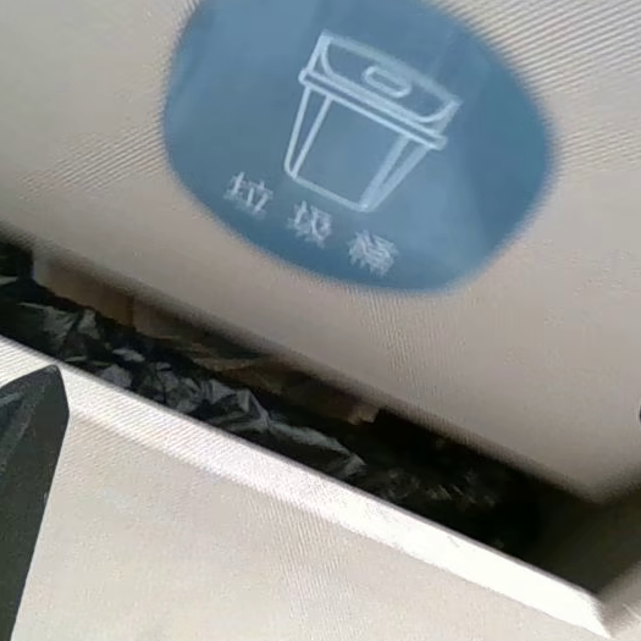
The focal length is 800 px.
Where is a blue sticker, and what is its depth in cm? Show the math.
Location: (357, 132)
Edge pixels: (178, 42), (525, 216)
Apparent size = √((525 - 178)² + (216 - 42)²) = 388 px
True size ≈ 9.0 cm
Depth = focal length × true size / apparent size = 800 × 9.0 / 388 = 18.6 cm
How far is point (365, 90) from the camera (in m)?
0.174
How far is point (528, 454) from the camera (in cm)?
25.4
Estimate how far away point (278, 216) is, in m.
0.203
